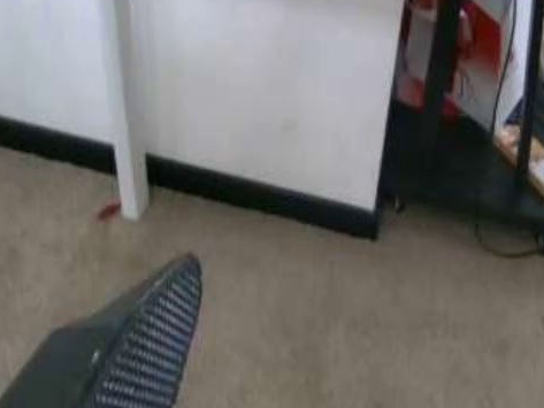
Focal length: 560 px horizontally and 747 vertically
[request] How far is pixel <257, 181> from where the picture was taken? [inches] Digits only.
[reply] 42.4
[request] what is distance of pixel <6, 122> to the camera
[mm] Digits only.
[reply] 1149
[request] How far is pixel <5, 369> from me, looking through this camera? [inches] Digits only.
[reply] 33.6
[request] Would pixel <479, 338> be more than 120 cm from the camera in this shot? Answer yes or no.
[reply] no
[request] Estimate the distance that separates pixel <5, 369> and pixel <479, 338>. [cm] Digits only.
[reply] 72.0
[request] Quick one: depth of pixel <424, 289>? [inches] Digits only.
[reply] 38.8
